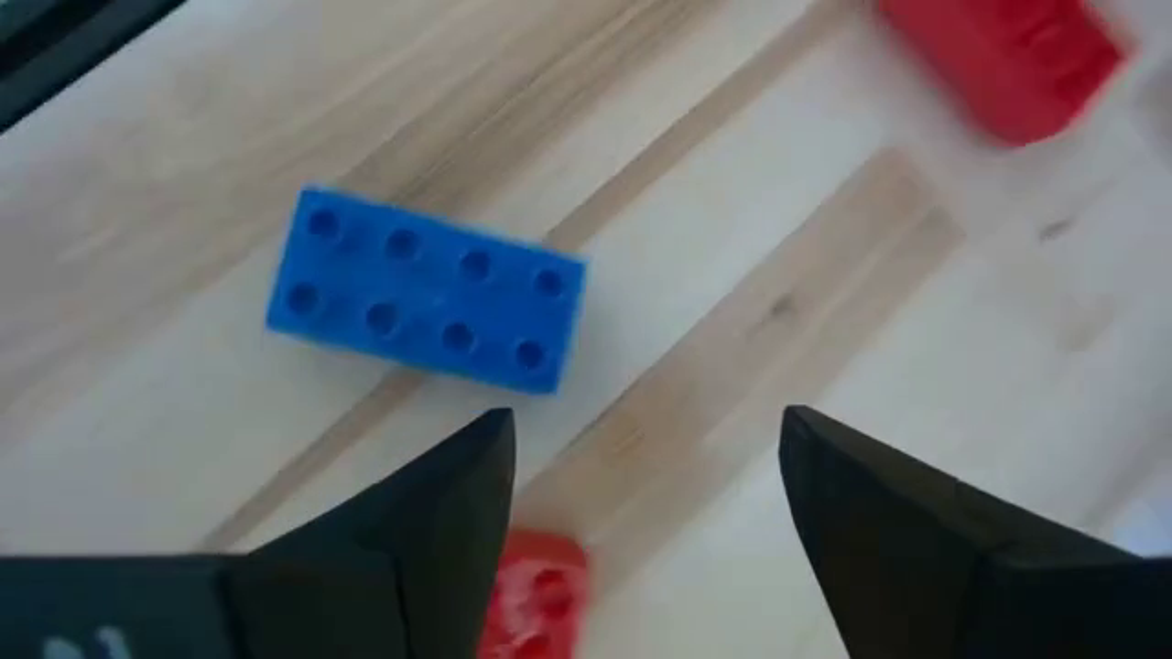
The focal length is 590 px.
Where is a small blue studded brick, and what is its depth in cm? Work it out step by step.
Location: (409, 290)
Endpoints: (284, 255), (573, 330)
Span in the image = √((573 - 284)² + (330 - 255)²) = 299 px
True span ≈ 5.8 cm
Depth = focal length × true span / span in the image = 590 × 5.8 / 299 = 11.4 cm
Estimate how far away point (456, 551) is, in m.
0.073
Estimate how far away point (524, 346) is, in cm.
12.2
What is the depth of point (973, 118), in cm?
17.4
